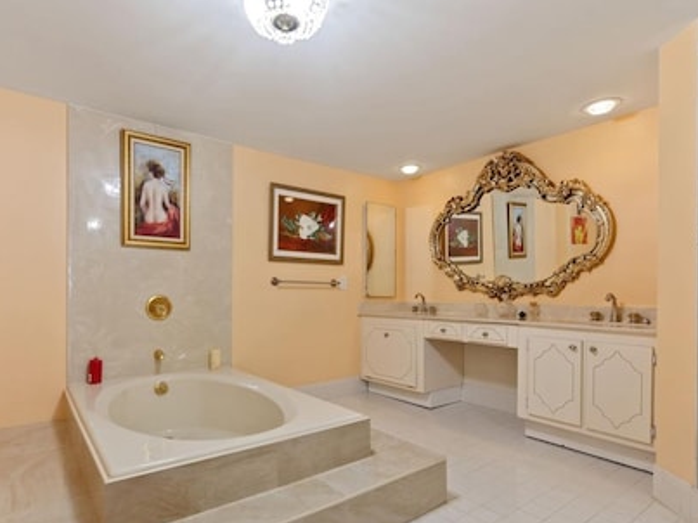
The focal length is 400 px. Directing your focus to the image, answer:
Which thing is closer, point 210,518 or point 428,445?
point 210,518

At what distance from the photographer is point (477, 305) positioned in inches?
144

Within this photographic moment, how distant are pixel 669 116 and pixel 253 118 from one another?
2.27 meters

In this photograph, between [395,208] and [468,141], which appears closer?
[468,141]

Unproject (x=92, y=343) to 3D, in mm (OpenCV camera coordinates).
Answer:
(-1731, 553, 2419)

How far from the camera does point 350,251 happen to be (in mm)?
3995

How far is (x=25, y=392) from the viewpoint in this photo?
2.14 meters

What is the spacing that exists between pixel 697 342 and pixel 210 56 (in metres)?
2.63

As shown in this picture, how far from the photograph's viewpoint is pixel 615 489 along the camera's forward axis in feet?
7.00

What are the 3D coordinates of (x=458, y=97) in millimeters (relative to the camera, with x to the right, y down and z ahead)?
(635, -984, 2653)

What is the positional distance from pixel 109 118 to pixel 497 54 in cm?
239

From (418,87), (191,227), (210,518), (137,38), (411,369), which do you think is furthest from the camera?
(411,369)

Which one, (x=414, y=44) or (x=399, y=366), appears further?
(x=399, y=366)

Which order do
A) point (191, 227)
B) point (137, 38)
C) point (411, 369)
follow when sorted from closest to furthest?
point (137, 38)
point (191, 227)
point (411, 369)

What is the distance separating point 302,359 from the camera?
11.6 ft

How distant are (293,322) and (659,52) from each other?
2.84m

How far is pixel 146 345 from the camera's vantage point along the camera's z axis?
8.63ft

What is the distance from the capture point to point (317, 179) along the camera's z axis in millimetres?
3798

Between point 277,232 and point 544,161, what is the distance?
218 cm

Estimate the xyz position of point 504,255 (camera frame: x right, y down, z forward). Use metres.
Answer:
(1.27, -0.02, 3.54)

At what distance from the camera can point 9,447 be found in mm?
1840

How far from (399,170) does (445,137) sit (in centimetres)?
84

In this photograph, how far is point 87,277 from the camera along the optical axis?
244cm
